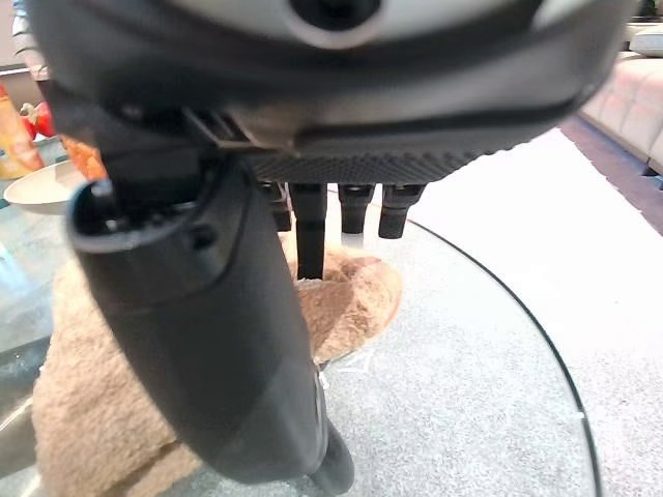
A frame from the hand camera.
1. I need to know if point (248, 297) is closer than 100 mm to the camera. True or false?
true
2. How far off is point (55, 186) from whoever took this picture, in millimeters? Leave out the unit.
406
3. What distance separates point (299, 364) from point (338, 174), in millimeters? Leave out the unit.
57
4. Can you tell how far point (338, 174) is from the camera, in millimeters? Leave out the unit.
78
